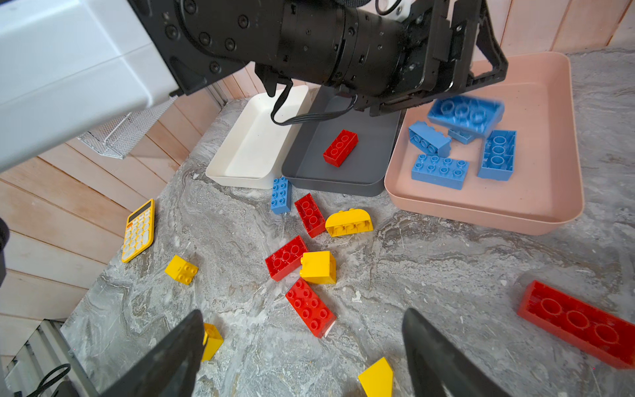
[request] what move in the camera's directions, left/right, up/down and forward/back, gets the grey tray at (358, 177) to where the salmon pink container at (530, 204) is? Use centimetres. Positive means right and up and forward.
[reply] (+17.4, -3.9, -11.6)
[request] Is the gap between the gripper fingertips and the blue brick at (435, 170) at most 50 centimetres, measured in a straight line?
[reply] yes
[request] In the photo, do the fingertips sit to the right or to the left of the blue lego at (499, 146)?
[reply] left
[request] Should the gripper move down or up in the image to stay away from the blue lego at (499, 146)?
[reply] down
